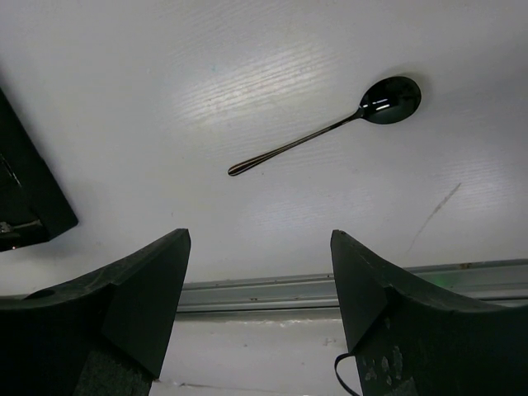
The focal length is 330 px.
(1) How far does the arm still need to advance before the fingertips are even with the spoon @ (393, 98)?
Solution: 15.6 centimeters
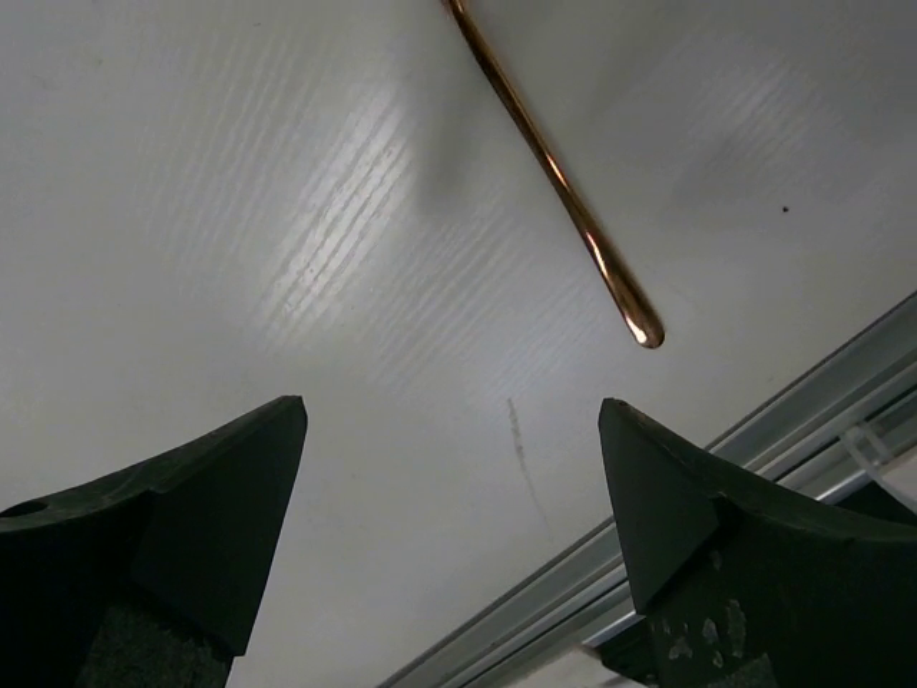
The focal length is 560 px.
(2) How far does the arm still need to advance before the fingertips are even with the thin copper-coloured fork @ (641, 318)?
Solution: 6.7 centimeters
